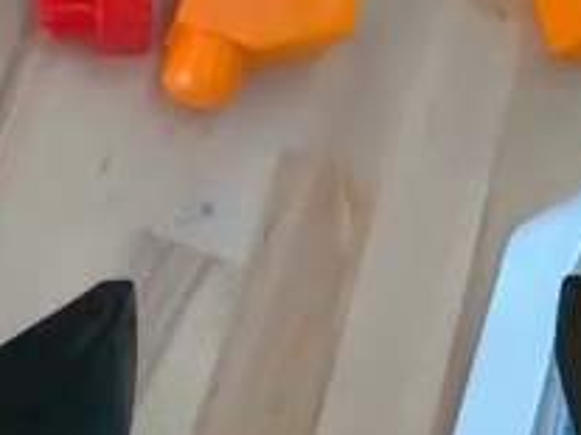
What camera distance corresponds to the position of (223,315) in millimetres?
326

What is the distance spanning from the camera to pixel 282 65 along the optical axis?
348mm

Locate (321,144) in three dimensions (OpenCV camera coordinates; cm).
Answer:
(1.2, -2.8, 34.9)

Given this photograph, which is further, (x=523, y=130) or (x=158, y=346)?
(x=523, y=130)

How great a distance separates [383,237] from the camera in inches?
13.83

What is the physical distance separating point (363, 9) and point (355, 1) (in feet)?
0.120

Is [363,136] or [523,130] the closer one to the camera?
[363,136]

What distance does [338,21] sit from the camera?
1.067 ft

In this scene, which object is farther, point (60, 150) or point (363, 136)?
point (363, 136)

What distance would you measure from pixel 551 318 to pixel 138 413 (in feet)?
0.468

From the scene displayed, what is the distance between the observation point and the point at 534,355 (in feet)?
1.022

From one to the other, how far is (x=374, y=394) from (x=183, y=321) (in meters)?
0.076

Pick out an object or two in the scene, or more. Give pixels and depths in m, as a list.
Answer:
- orange block [256,12]: 0.315 m

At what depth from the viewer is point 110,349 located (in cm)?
9.2

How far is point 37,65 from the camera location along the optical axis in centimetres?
31.8

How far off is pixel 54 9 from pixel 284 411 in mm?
161

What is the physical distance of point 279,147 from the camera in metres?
0.343

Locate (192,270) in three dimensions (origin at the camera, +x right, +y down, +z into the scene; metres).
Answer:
(-0.035, 0.018, 0.325)
